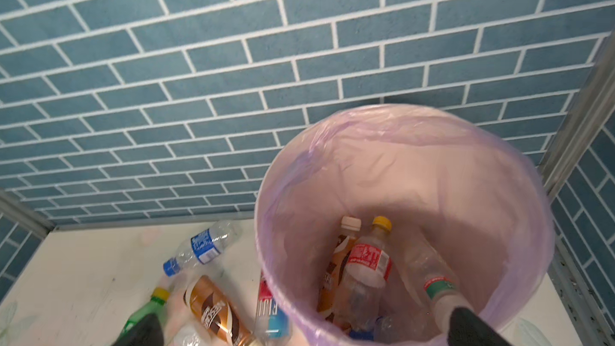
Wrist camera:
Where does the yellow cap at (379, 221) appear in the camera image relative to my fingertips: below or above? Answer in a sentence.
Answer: In the camera image, the yellow cap at (379, 221) is above the fingertips.
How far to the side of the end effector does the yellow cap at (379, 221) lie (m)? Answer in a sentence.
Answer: The side-to-side move that centers the gripper on the yellow cap at (379, 221) is 0.131 meters to the right.
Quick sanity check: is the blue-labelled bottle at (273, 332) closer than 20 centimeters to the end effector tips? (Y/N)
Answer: N
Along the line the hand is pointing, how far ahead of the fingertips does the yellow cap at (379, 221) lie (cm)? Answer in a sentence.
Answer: The approach-axis offset between the TCP and the yellow cap at (379, 221) is 32.2 centimeters.
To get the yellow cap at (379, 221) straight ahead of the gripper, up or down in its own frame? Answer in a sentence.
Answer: In the gripper's frame, the vertical direction toward the yellow cap at (379, 221) is down.
